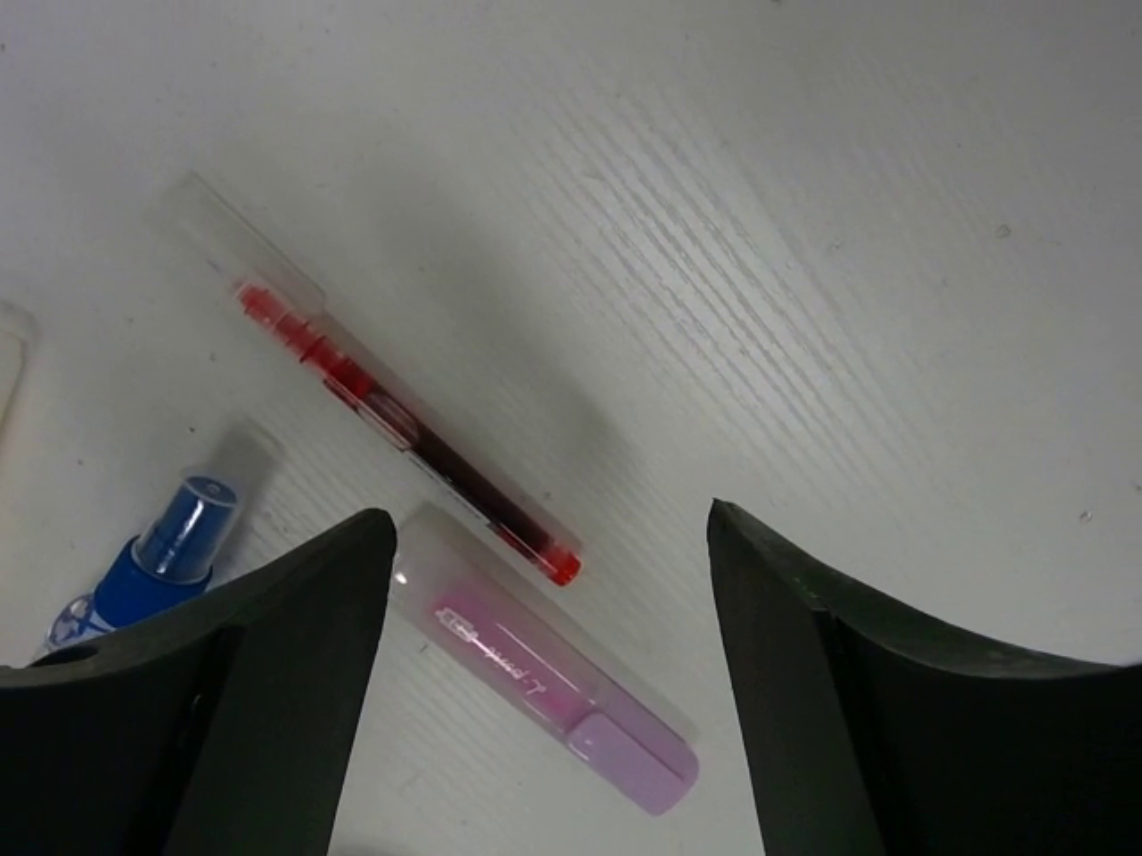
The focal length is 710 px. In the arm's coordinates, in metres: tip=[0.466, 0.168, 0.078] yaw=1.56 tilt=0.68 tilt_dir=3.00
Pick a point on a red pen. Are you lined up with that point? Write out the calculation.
Red pen: pixel (272, 286)
Going straight down, the gripper lands at: (538, 468)
Error right in the image ~ -0.067 m
Error up in the image ~ 0.051 m
Image right, in the arm's axes = (cos(yaw), sin(yaw)) = (cos(1.56), sin(1.56)) = (0.011, 1.000)
Image up, in the arm's axes = (-sin(yaw), cos(yaw)) = (-1.000, 0.011)
Move = error right * image right + error up * image up = -0.067 * (0.011, 1.000) + 0.051 * (-1.000, 0.011) = (-0.052, -0.066) m
New position = tip + move = (0.466, 0.168) + (-0.052, -0.066) = (0.414, 0.102) m
Distance to move = sqrt((-0.052)**2 + (-0.066)**2) = 0.084 m
Lined up (within 0.02 m)? 0.084 >= 0.02, so no
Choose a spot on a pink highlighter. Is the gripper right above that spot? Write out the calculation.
Pink highlighter: pixel (446, 592)
Going straight down, the gripper lands at: (538, 468)
Error right in the image ~ -0.027 m
Error up in the image ~ -0.033 m
Image right, in the arm's axes = (cos(yaw), sin(yaw)) = (cos(1.56), sin(1.56)) = (0.011, 1.000)
Image up, in the arm's axes = (-sin(yaw), cos(yaw)) = (-1.000, 0.011)
Move = error right * image right + error up * image up = -0.027 * (0.011, 1.000) + (-0.033) * (-1.000, 0.011) = (0.033, -0.027) m
New position = tip + move = (0.466, 0.168) + (0.033, -0.027) = (0.499, 0.141) m
Distance to move = sqrt(0.033**2 + (-0.027)**2) = 0.043 m
Lined up (within 0.02 m)? 0.043 >= 0.02, so no
